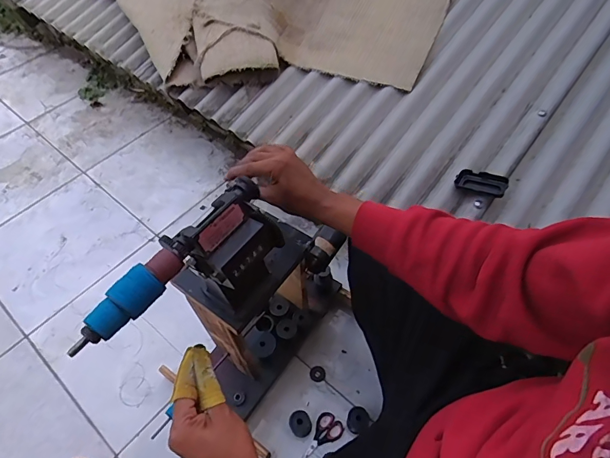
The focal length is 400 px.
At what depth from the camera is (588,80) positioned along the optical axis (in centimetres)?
106.9

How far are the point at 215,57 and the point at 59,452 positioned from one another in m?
1.068

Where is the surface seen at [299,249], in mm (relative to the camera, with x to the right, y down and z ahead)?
(-9, 35, 669)

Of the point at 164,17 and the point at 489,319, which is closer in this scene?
the point at 489,319

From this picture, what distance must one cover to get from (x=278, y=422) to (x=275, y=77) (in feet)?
3.051

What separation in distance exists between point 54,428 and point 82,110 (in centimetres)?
114.0

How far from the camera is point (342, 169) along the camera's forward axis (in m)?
1.072

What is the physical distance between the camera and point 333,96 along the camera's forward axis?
1.153 meters

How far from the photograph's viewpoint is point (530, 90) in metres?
1.048

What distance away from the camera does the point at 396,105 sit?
1096 mm

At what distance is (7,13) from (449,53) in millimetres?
2024

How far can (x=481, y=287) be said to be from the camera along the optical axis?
46.7 centimetres

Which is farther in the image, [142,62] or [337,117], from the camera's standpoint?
[142,62]

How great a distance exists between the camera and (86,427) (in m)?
0.879

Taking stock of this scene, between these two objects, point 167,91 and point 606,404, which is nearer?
point 606,404

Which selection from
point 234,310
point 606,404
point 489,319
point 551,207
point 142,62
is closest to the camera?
point 606,404

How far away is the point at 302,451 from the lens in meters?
0.837

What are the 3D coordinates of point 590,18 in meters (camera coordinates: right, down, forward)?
(0.831, -0.612, 1.168)

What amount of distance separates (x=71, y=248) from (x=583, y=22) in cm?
162.2

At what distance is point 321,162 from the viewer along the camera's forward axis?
3.571 ft

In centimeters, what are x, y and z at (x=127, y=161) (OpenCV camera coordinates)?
(-59.6, -22.6, 134.5)

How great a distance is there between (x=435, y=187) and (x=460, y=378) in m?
0.497

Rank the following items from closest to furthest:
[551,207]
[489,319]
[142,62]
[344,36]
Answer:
[489,319], [551,207], [344,36], [142,62]
